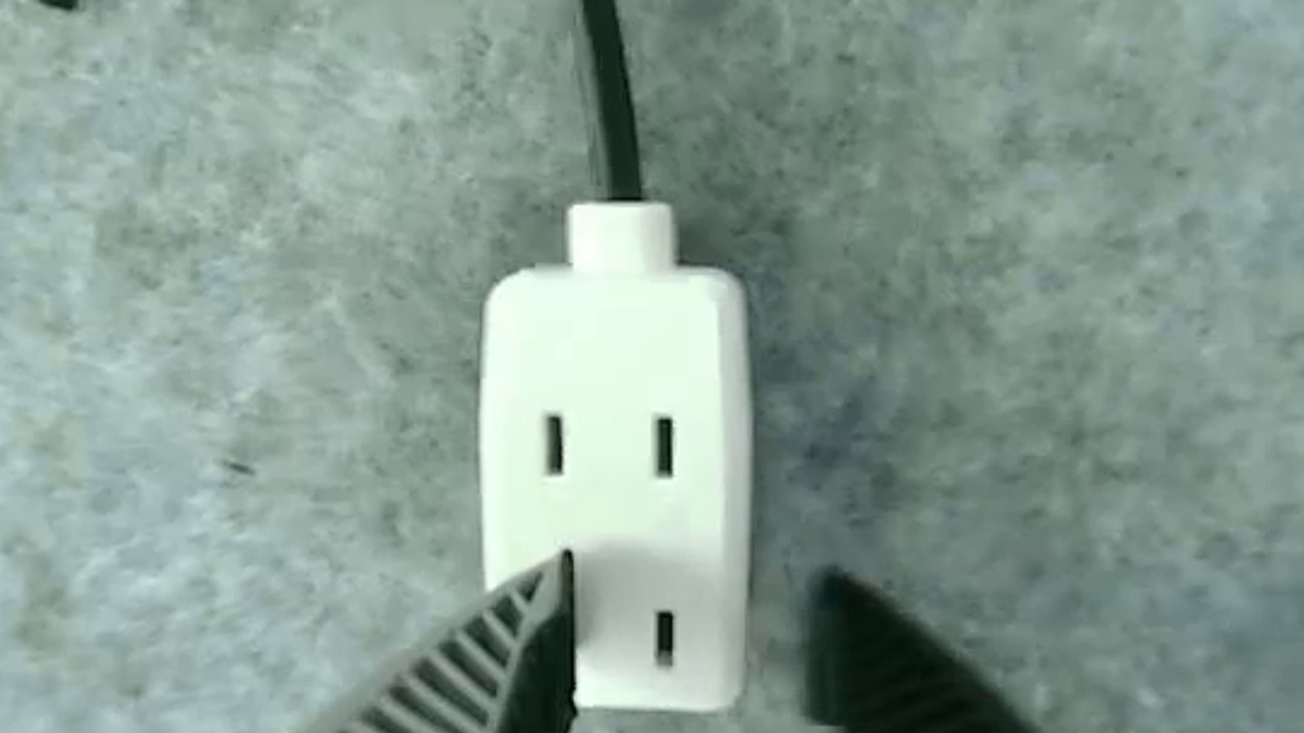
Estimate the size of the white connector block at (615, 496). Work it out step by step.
True size ≈ 5.0 cm
Endpoints: (615, 203), (615, 707)
Apparent size = 707 - 203 = 504 px
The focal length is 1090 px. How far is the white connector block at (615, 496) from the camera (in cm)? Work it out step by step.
Distance = focal length * true size / apparent size = 1090 * 5.0 / 504 = 10.8 cm
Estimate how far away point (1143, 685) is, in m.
0.124
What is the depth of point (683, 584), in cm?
10.6
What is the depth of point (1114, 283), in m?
0.116
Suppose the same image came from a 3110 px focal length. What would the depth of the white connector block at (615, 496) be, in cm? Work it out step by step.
Distance = focal length * true size / apparent size = 3110 * 5.0 / 504 = 30.9 cm
